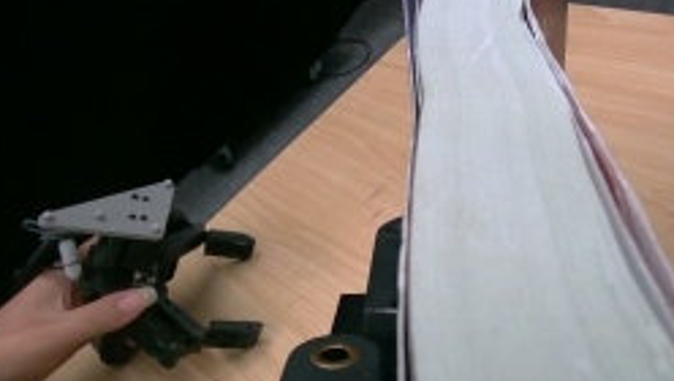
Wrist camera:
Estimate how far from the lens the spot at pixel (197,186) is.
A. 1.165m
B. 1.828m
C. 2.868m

B.

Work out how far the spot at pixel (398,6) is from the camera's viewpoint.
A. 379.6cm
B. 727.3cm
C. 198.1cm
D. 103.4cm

C.

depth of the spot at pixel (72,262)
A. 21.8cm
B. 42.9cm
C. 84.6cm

B.

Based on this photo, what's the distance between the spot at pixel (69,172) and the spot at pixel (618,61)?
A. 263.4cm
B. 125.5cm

B.

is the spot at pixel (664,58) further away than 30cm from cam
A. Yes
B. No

A.

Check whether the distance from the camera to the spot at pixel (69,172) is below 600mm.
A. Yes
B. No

B.

